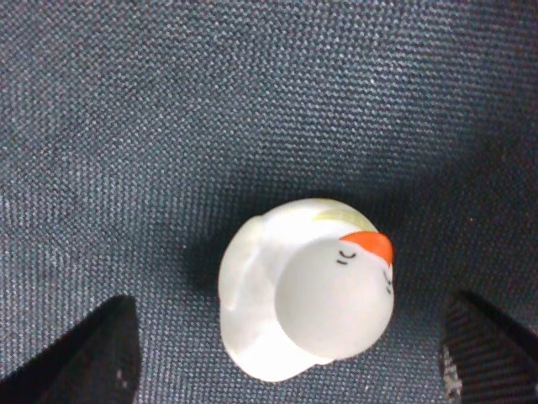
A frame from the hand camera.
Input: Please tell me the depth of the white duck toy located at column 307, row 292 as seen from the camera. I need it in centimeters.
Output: 11cm.
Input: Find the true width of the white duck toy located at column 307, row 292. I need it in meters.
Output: 0.05m.
